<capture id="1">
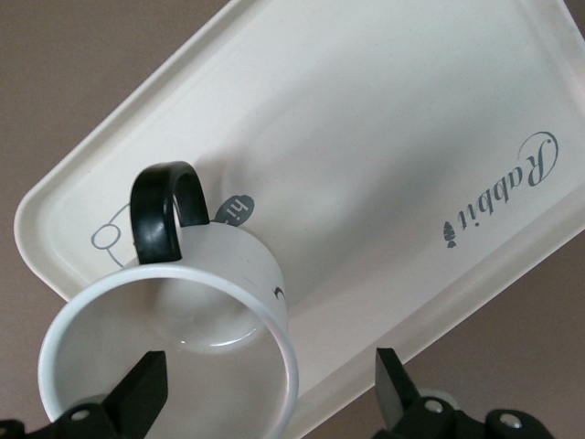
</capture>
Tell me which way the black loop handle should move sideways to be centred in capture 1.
Right
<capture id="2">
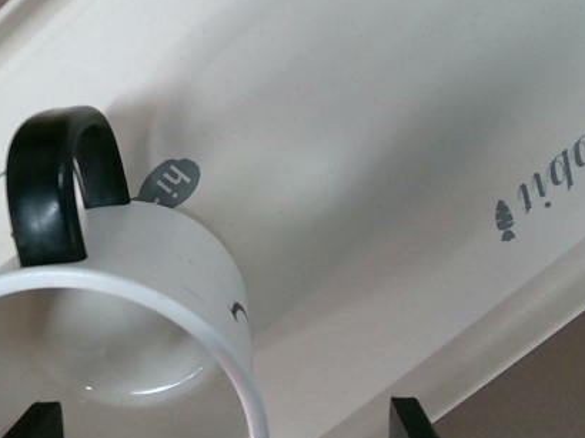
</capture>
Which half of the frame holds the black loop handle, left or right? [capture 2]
Left
